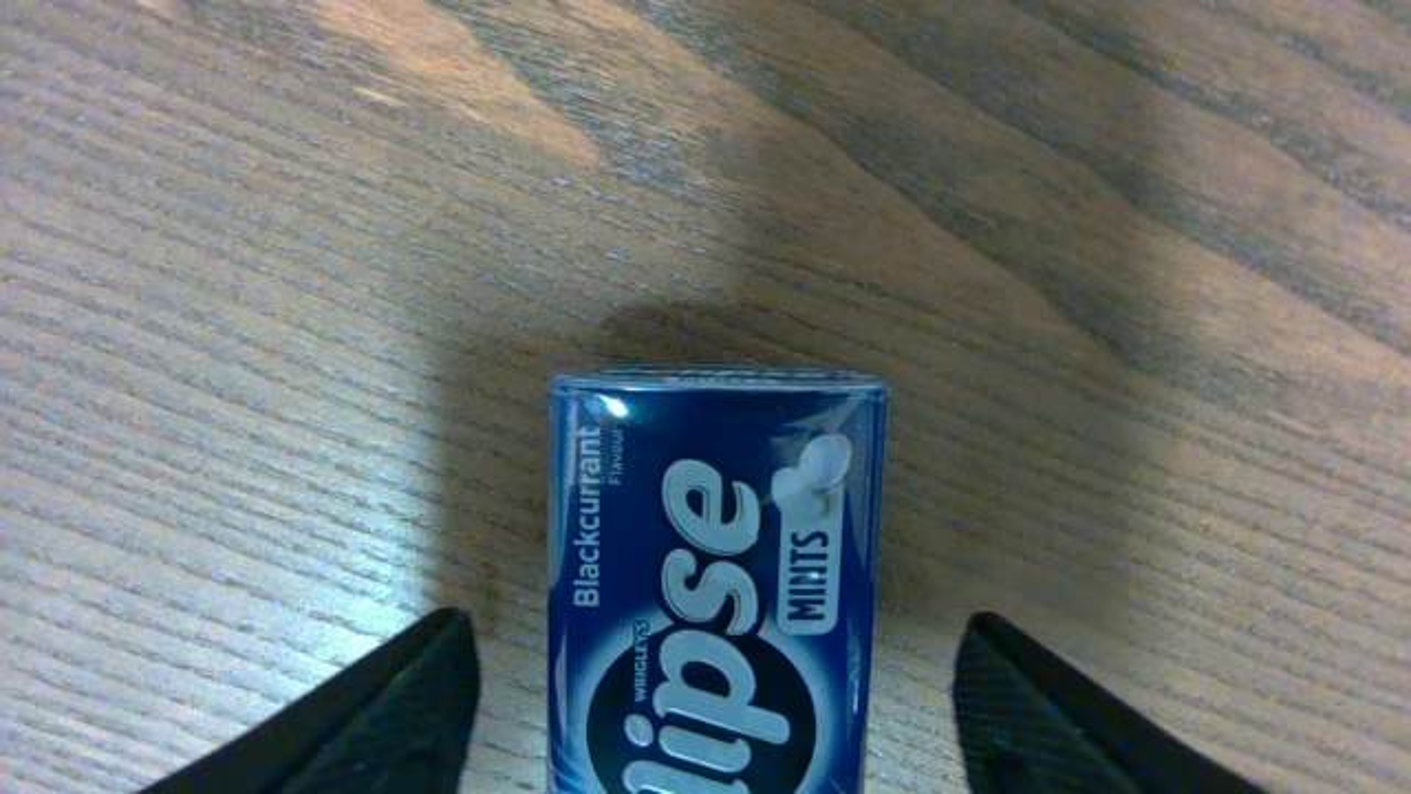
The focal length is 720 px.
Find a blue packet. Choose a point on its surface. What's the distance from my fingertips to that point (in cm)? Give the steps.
Where the fingertips would meet: pixel (703, 650), depth ≈ 9.5 cm
Blue packet: pixel (713, 462), depth ≈ 7.3 cm
Ahead = object depth - fingertip depth = 7.3 - 9.5 = -2.2 cm
Right of the fingertips ≈ 0.1 cm
Down from the fingertips ≈ -2.7 cm
Total distance = √(ahead² + right² + down²) = √((-2.2)² + 0.1² + (-2.7)²) = 3.5 cm
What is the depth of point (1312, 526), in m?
0.11
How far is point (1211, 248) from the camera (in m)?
0.10
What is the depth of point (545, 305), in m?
0.10
